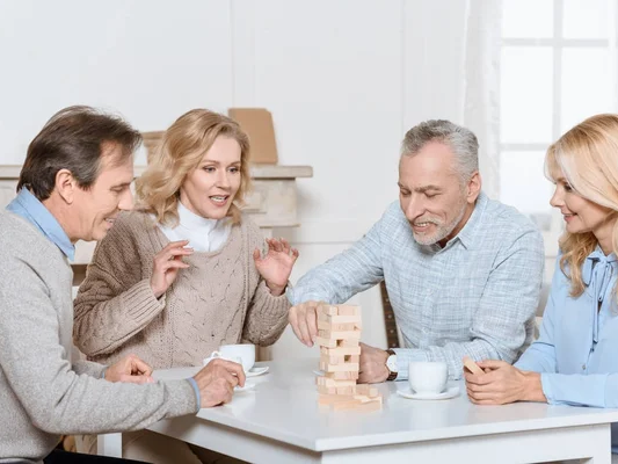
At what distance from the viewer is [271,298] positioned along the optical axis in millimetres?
2987

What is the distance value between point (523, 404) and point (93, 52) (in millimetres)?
2685

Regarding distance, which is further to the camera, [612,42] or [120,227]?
[612,42]

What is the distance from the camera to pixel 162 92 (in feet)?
13.9

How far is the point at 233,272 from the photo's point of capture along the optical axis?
2960mm

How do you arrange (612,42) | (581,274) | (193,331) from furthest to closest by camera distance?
1. (612,42)
2. (193,331)
3. (581,274)

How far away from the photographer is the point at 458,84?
4.53 metres

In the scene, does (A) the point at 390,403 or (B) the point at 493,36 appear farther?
(B) the point at 493,36

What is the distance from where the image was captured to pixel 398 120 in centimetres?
465

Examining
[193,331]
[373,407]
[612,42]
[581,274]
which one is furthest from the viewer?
[612,42]

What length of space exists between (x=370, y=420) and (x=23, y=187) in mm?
890

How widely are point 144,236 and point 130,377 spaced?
30.1 inches

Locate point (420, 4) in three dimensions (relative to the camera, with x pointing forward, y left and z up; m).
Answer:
(4.57, -0.51, 1.04)

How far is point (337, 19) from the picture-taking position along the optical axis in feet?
14.8

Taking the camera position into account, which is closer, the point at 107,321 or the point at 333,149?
the point at 107,321

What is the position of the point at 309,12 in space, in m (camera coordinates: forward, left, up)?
(4.46, 0.00, 0.97)

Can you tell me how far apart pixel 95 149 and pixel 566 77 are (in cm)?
281

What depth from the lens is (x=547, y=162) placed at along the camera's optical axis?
2399 mm

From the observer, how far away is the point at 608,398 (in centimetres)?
204

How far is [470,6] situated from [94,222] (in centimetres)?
278

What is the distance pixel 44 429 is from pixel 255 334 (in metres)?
1.18

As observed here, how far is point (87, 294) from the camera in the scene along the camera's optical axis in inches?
113

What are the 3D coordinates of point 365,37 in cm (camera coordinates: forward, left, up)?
(456, -26, 88)
